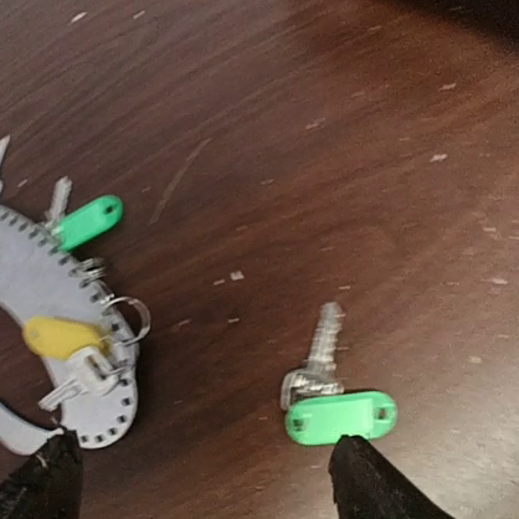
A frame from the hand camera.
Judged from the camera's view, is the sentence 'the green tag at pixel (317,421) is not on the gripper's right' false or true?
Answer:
False.
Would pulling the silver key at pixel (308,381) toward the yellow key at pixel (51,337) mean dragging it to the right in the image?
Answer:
No.
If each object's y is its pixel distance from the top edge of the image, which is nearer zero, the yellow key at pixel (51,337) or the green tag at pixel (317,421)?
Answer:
The yellow key.
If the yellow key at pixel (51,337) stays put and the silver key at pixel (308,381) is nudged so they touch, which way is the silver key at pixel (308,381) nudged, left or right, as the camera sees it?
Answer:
Left.
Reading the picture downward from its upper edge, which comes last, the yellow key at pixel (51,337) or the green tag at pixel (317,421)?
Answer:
The green tag.
